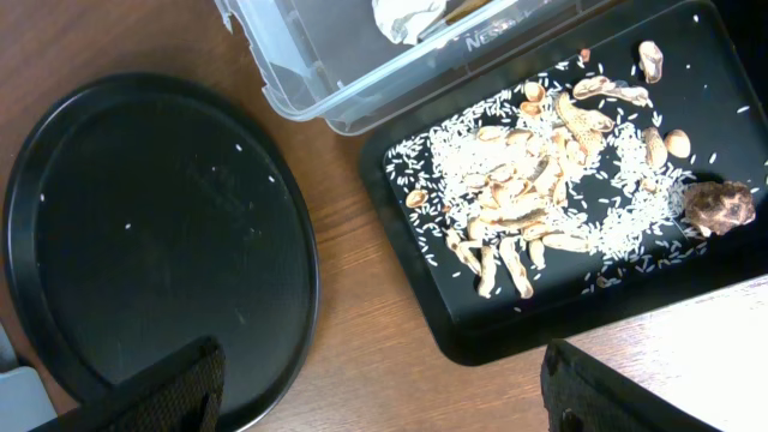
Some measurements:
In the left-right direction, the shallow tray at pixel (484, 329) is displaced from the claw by 8.3 cm to the right.
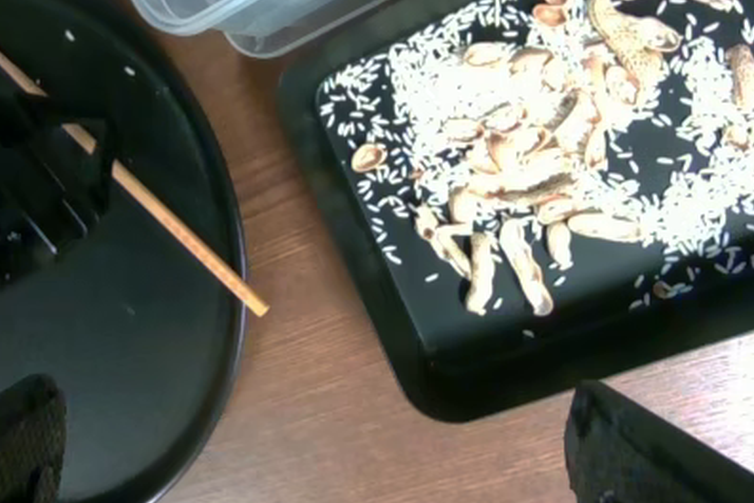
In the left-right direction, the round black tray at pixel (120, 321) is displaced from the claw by 11.4 cm to the left.
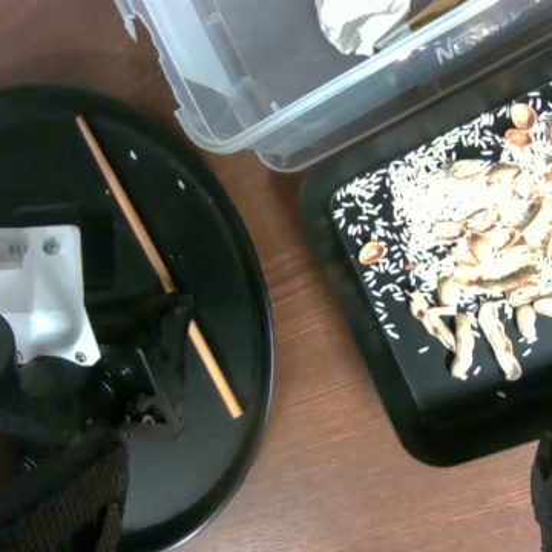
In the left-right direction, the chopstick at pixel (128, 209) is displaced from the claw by 14.1 cm to the left.
